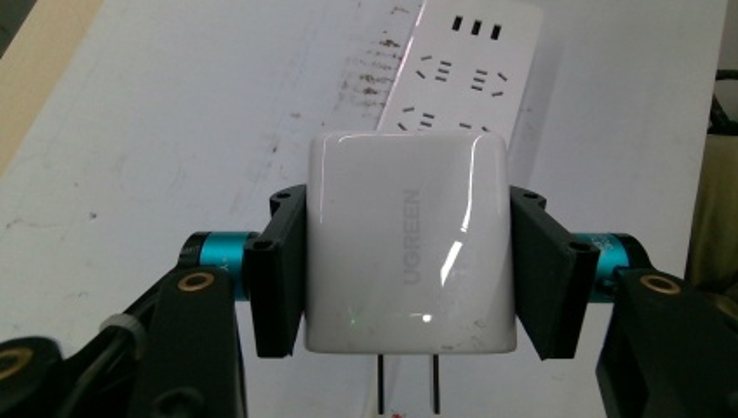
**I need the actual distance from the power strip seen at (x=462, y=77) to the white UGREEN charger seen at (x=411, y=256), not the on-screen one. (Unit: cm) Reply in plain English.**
Going straight from the power strip seen at (x=462, y=77) to the white UGREEN charger seen at (x=411, y=256) covers 20.2 cm.

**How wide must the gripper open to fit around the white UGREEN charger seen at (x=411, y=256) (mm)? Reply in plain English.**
To fit around the white UGREEN charger seen at (x=411, y=256), the fingers should spread 50 mm.

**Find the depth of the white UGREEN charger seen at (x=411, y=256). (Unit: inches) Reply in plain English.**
Seen from the camera, the white UGREEN charger seen at (x=411, y=256) lies at a depth of 3.6 in.

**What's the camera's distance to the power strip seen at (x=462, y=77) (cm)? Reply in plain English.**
The camera sees the power strip seen at (x=462, y=77) at a depth of 25.9 cm.

